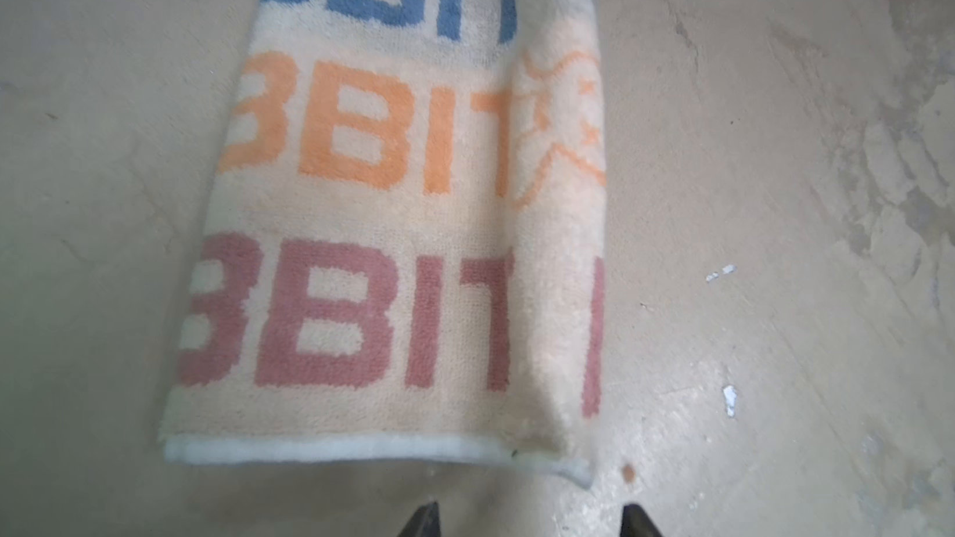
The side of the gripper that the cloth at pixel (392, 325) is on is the left.
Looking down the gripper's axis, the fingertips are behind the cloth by 4.6 cm.
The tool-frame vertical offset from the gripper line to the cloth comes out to 1.3 cm up.
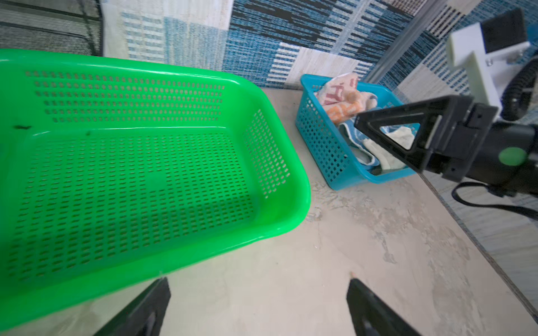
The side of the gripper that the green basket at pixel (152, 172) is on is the left.
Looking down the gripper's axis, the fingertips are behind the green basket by 19.3 cm.
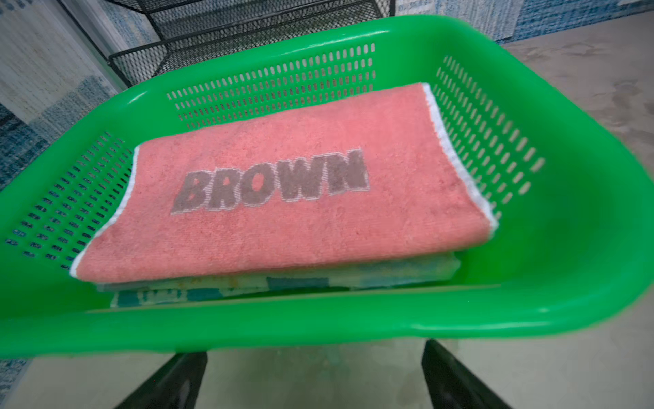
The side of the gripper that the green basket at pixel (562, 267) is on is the right.
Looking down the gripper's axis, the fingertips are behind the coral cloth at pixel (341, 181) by 8.3 cm.
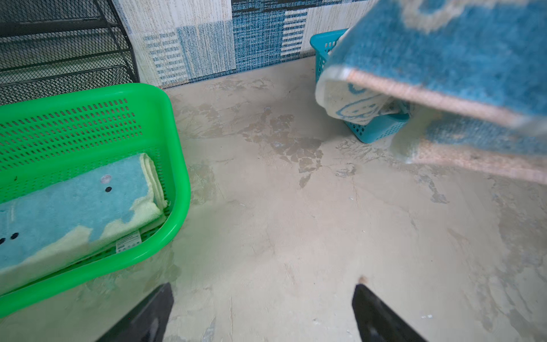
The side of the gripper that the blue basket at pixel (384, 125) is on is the right.
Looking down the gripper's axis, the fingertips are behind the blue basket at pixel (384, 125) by 26.3 cm.
